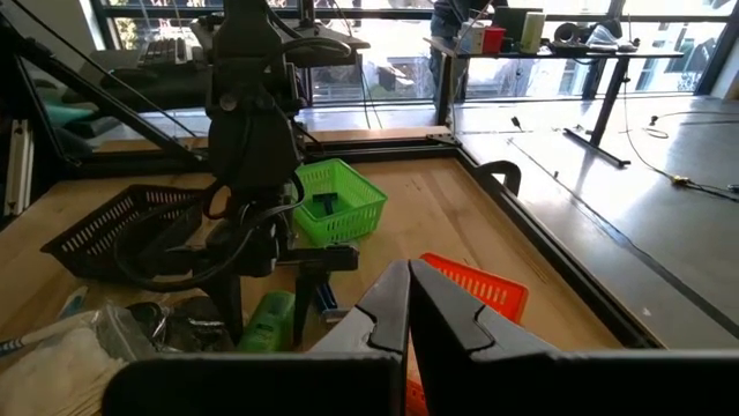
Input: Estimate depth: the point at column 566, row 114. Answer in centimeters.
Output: The camera is 365.2 centimeters from the point at column 566, row 114.
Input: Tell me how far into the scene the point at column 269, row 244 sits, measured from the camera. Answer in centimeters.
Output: The depth is 29.5 centimeters.
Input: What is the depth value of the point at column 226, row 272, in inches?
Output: Depth: 11.3 inches.
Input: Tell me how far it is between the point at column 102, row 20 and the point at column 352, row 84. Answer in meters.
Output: Just about 1.994 meters.
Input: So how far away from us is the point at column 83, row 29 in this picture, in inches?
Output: I'd estimate 104.9 inches.
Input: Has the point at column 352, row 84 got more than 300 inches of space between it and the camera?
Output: no
